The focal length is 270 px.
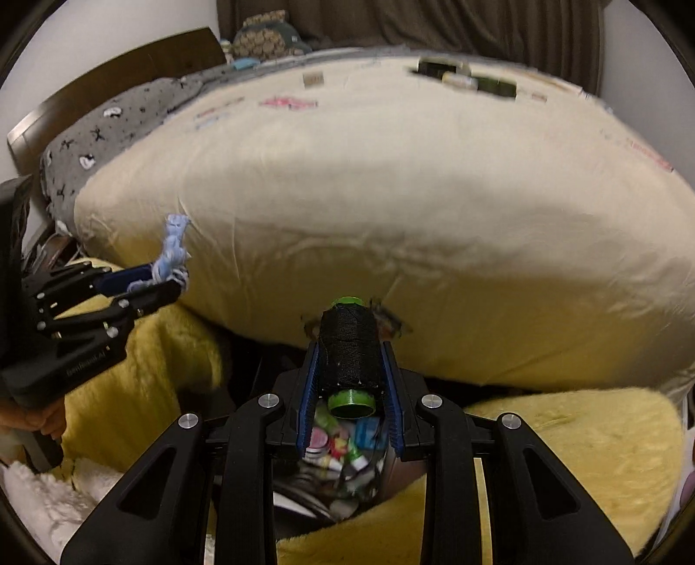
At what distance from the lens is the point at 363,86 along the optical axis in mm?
298

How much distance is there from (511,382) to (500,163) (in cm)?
22.3

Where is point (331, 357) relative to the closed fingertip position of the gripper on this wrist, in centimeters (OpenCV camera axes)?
(-0.7, -0.8, -2.6)

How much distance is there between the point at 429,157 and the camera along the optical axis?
15.4 centimetres

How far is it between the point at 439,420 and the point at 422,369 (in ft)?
0.75

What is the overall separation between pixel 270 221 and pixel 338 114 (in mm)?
127

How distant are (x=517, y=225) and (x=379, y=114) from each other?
153 millimetres

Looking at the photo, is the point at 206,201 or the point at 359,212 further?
the point at 206,201

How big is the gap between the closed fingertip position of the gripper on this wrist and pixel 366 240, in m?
0.08

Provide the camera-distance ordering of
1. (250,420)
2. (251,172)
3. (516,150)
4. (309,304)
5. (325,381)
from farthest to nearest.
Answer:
(309,304), (251,172), (516,150), (325,381), (250,420)

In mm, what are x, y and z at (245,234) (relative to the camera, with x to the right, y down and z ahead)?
(-82, -42, 202)

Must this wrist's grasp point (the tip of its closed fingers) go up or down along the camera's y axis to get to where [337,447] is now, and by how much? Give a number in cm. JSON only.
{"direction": "down", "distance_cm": 26.7}

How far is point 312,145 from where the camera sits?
18.0 cm

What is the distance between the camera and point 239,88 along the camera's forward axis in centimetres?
55.8

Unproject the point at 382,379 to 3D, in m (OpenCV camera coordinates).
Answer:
(0.014, 0.036, 0.098)

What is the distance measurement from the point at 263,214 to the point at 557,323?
23.6 cm

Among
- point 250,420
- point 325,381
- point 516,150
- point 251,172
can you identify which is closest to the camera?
point 250,420

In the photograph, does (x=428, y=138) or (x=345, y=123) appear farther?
(x=345, y=123)

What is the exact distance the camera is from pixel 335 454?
16.98 inches

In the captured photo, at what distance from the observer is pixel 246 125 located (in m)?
0.25

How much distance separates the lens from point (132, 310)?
0.409ft

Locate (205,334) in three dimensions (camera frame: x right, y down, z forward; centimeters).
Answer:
(-24.6, 8.4, 41.5)

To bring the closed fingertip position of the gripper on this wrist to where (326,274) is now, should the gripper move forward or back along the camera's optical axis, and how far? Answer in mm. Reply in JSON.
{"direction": "forward", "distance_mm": 73}

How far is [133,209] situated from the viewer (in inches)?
9.75

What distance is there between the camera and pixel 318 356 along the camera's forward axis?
107 millimetres

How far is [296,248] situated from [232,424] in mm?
147

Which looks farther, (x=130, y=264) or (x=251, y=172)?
(x=130, y=264)
